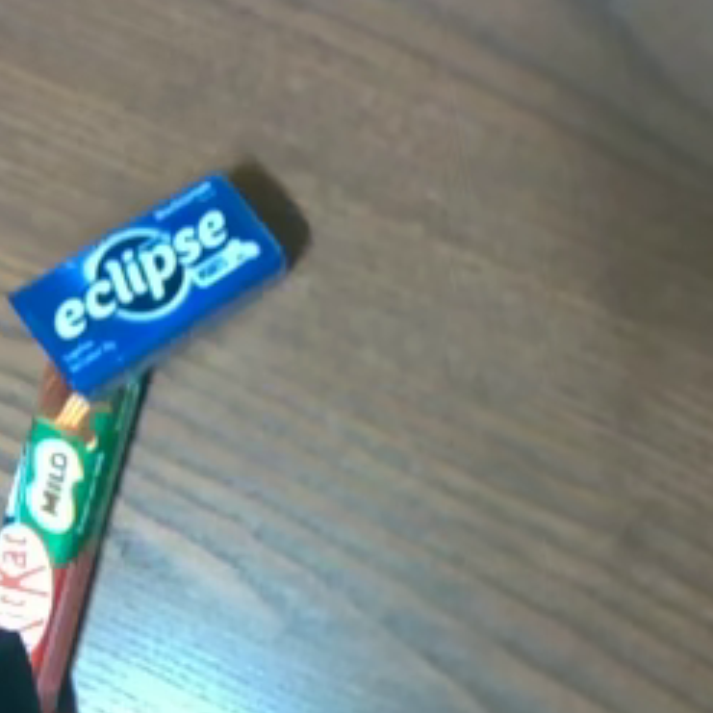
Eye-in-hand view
**I'm curious how wide the blue packet is.
1: 58 millimetres
2: 118 millimetres
3: 41 millimetres
4: 83 millimetres**
3

**What's the spatial distance between the blue packet at <194, 252> and the green-and-red KitKat Milo bar at <59, 503>?
1: 90 millimetres
2: 175 millimetres**
1

**Estimate the actual length of the blue packet.
1: 131 millimetres
2: 44 millimetres
3: 227 millimetres
4: 76 millimetres**
4

**how far away is the blue packet from the camera in this shot
1: 151 millimetres
2: 585 millimetres
3: 297 millimetres**
3

**Range to the green-and-red KitKat Milo bar?
1: 294 millimetres
2: 98 millimetres
3: 509 millimetres
4: 170 millimetres**
1

